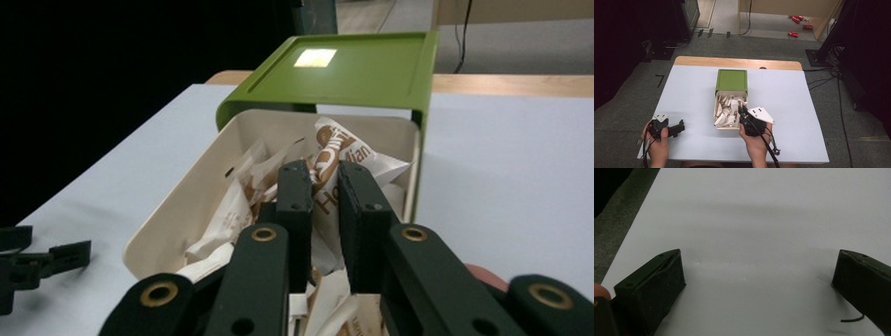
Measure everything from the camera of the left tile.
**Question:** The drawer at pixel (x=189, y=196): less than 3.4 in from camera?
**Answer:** No

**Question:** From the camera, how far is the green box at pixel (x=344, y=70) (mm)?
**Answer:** 233 mm

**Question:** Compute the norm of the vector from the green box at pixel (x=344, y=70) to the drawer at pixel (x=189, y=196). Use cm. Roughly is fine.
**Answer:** 14 cm

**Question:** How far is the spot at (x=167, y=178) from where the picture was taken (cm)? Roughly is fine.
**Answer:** 38 cm

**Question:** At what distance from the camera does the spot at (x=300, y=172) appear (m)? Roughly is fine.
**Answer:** 0.09 m

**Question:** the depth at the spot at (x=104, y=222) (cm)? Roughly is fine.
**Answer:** 34 cm

